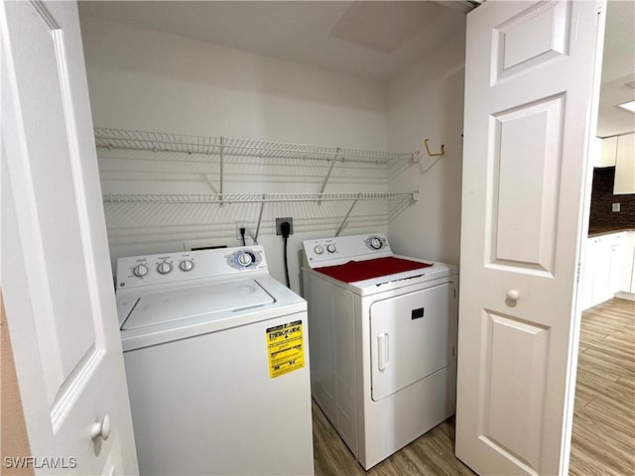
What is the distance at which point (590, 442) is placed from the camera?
4.96 feet

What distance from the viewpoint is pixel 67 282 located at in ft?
1.58

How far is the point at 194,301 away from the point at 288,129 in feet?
4.49

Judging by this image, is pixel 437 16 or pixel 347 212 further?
pixel 347 212

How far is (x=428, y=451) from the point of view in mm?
1541

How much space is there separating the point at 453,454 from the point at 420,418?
0.23 m

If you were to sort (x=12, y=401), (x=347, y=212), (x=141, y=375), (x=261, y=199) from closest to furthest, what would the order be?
1. (x=12, y=401)
2. (x=141, y=375)
3. (x=261, y=199)
4. (x=347, y=212)

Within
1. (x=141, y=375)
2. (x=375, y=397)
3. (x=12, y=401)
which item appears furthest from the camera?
(x=375, y=397)

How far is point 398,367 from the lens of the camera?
145cm

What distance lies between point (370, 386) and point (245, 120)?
1.84 m

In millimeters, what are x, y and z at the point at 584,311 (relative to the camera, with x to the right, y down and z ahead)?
(3327, 920, 3213)

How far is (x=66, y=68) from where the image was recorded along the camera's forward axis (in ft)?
1.84

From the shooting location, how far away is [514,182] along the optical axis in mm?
1106

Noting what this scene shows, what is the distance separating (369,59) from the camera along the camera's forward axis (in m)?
1.90

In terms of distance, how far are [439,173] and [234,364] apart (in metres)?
1.78

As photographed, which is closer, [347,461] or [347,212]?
[347,461]

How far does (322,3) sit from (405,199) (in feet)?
4.68

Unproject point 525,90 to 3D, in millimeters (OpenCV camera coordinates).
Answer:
(839, -595, 1042)

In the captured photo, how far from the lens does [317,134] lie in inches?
80.0

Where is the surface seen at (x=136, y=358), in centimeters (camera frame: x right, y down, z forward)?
(-64, 42, 91)

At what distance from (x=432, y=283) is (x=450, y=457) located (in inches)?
39.4

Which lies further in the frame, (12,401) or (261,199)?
(261,199)

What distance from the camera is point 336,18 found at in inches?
58.9
